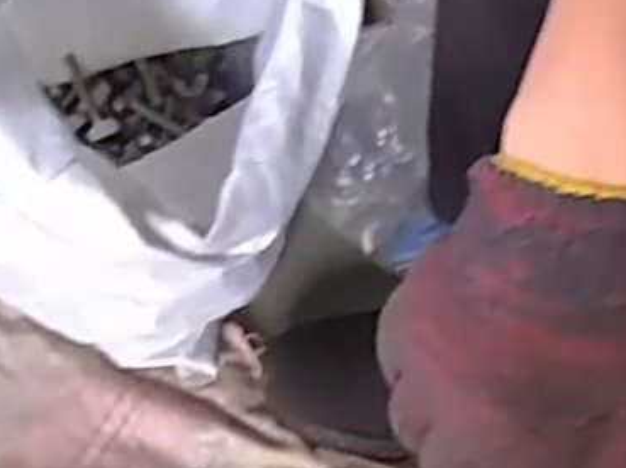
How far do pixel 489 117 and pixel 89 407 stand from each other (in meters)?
0.30

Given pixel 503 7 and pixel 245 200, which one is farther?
pixel 245 200

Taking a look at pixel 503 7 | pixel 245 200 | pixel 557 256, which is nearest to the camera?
pixel 557 256

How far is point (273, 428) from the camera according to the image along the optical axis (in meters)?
0.65

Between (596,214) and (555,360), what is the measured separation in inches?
1.79

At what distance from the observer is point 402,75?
72.4cm

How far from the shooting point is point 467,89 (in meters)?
0.54

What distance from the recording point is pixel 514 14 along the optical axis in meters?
0.46

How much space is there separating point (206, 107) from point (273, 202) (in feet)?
0.80

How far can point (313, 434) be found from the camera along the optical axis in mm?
651

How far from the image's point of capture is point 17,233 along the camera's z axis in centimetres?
63.2

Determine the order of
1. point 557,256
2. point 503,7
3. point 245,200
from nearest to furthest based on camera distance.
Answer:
1. point 557,256
2. point 503,7
3. point 245,200

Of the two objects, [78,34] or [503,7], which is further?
[78,34]

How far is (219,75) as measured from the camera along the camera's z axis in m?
0.75

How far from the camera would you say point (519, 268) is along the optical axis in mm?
332

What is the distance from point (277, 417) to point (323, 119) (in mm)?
214

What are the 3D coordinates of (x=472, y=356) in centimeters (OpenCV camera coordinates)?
(5.0, 3.8, 33.5)

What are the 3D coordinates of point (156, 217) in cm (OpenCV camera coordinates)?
(-7.4, -0.8, 49.8)

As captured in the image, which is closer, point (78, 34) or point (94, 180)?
point (94, 180)

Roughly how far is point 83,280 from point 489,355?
0.37 metres

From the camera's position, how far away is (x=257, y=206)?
0.50m

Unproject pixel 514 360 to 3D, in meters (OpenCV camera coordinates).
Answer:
(0.061, 0.039, 0.328)

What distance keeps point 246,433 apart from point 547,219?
0.37m
